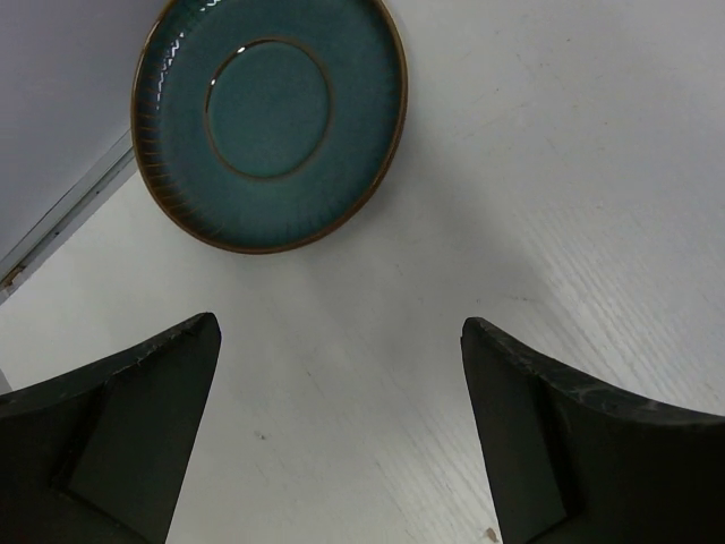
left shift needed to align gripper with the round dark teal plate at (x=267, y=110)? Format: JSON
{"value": true}
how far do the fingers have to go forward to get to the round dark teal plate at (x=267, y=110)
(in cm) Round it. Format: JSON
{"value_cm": 12}
